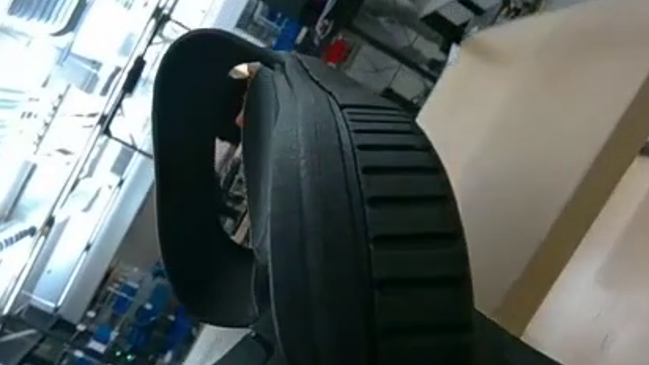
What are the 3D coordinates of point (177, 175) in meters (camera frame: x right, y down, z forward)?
(-0.053, -0.002, 0.182)

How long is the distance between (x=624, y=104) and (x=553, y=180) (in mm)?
31

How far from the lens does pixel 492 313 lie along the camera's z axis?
16.0cm

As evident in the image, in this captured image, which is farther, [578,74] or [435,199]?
[578,74]

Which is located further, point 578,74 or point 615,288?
point 615,288

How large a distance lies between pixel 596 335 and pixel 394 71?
121.91 inches

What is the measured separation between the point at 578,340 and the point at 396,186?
0.300m

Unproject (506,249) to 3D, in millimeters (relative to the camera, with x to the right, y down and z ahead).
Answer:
(62, 23, 174)

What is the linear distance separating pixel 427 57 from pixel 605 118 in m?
3.294

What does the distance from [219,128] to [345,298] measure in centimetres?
12.3

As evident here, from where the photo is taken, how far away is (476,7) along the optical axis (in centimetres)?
315.8

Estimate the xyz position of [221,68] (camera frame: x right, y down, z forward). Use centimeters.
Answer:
(-3.5, -3.9, 17.4)

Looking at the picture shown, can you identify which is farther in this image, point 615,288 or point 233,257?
point 615,288

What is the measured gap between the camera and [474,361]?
65mm

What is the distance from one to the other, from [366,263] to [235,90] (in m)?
0.120

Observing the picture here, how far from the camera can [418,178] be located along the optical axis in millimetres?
78

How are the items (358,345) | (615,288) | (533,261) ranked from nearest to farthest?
1. (358,345)
2. (533,261)
3. (615,288)

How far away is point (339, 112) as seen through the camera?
0.088 m

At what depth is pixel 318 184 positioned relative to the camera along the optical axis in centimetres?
7.7

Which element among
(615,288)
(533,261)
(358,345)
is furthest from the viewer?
(615,288)

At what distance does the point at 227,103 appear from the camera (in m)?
0.178

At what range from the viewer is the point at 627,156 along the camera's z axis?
157 mm

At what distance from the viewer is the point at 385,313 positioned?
6.7cm
